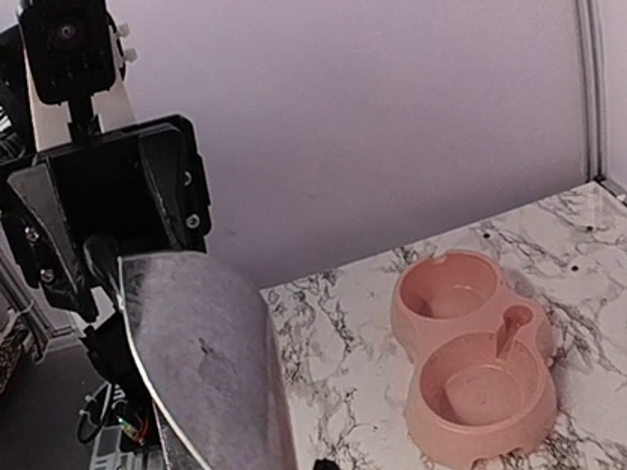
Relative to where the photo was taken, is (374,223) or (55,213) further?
(374,223)

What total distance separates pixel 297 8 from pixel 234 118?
178 millimetres

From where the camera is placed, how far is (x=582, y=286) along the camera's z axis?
2.003ft

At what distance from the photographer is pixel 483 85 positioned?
29.12 inches

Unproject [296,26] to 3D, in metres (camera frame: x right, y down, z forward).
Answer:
(-0.022, -0.281, 0.662)

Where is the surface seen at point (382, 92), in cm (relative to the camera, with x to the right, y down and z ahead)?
(10.0, -20.4, 72.6)

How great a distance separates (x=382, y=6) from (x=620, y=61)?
1.217ft

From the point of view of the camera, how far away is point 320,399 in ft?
1.942

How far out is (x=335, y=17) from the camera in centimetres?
66.2

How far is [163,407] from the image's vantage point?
0.254ft

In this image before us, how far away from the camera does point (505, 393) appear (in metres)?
0.509

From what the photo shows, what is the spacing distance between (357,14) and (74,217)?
55.5 centimetres

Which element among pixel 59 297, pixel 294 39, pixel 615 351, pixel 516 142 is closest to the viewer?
pixel 59 297

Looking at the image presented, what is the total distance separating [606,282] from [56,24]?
661 mm

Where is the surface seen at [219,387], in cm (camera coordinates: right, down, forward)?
(-1.6, 2.7, 8.8)

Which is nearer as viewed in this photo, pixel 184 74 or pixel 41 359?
pixel 184 74

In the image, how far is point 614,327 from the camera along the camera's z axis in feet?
1.773

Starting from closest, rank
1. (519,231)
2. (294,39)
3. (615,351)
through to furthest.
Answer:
1. (615,351)
2. (294,39)
3. (519,231)

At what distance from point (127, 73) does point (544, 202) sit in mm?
663

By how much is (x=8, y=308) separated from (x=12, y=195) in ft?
3.032

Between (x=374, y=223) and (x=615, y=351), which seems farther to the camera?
(x=374, y=223)

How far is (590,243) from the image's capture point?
67.0 cm

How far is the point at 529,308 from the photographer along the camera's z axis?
0.546m
